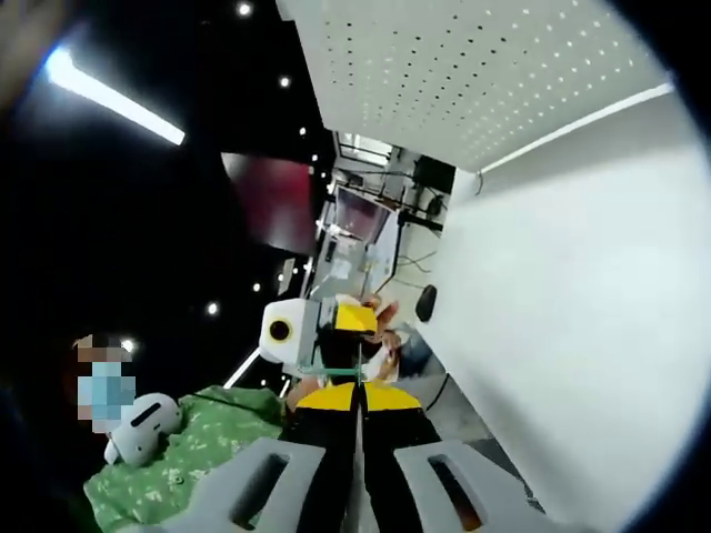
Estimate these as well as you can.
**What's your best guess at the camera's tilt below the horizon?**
Approx. 1 deg

